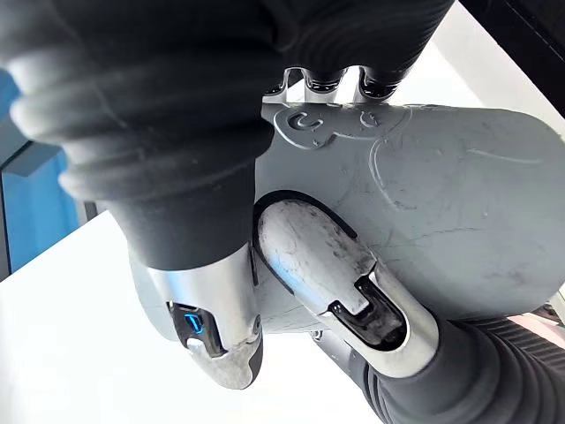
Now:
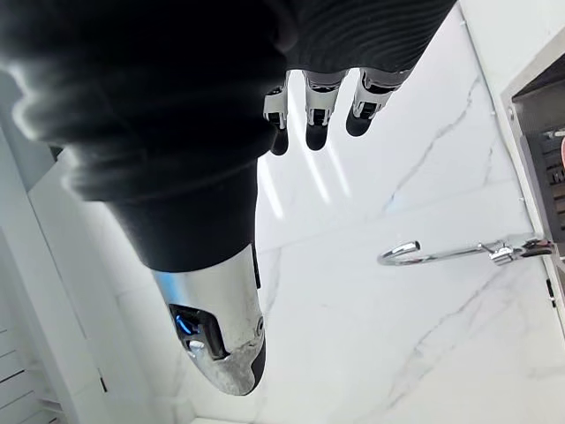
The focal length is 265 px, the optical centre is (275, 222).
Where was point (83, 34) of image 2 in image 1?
on the gripper
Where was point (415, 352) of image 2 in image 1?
out of view
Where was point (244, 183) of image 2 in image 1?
on the gripper
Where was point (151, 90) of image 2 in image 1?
on the gripper
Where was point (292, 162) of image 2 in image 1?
hidden
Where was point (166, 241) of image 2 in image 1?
on the gripper
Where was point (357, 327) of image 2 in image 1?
out of view
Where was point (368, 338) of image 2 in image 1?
out of view
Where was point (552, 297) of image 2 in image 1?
out of view
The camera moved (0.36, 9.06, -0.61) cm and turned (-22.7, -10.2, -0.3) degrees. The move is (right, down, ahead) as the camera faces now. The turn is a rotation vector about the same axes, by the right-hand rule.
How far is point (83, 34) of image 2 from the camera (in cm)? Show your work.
Same point in image 1: it moves with the camera, so can't triangulate
Estimated depth ≈ 4.1 cm
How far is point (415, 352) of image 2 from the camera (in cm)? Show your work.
Same point in image 1: out of view, so can't triangulate
Estimated depth ≈ 79.6 cm
